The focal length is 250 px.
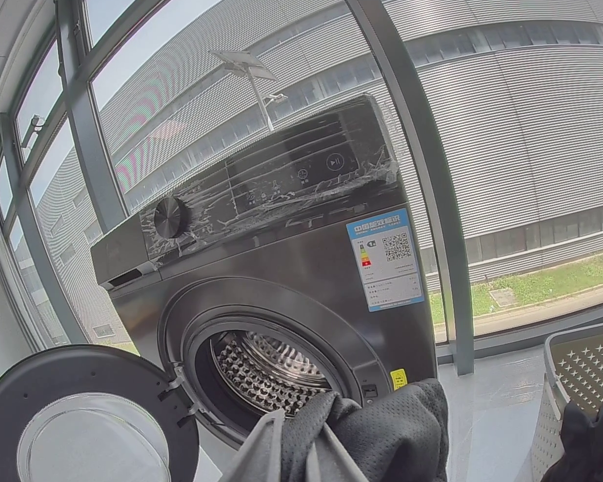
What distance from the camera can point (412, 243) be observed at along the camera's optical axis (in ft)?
0.871

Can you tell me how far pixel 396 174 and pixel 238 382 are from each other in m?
0.549

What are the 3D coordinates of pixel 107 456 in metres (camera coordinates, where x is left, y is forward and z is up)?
(0.339, 0.265, -0.362)

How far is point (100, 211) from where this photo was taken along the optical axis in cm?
113.8

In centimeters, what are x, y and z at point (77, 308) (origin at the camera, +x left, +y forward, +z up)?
(203.0, 174.4, -53.9)

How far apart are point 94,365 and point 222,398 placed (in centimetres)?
27.7

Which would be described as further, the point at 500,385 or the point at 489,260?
the point at 489,260

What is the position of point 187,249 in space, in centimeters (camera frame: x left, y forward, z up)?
(16.4, 34.6, -1.0)

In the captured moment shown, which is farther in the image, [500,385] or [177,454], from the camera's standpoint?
[500,385]

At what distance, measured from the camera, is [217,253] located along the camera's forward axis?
13.18 inches

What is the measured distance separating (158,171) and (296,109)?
0.748 metres

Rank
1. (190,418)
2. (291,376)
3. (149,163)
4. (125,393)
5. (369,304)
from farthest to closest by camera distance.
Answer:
(149,163) → (291,376) → (190,418) → (125,393) → (369,304)

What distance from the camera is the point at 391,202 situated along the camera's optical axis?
0.262 meters

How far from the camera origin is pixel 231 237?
0.321 meters

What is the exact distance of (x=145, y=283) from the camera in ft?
1.312

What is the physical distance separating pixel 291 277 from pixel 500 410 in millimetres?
834

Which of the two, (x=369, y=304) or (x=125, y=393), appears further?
(x=125, y=393)

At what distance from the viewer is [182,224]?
32.9 centimetres

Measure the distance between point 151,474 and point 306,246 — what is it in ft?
1.580

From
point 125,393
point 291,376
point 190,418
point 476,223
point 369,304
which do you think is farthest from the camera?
point 476,223

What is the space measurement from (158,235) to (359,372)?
1.199 feet

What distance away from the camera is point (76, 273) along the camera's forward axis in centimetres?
162.7

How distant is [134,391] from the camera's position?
0.362m
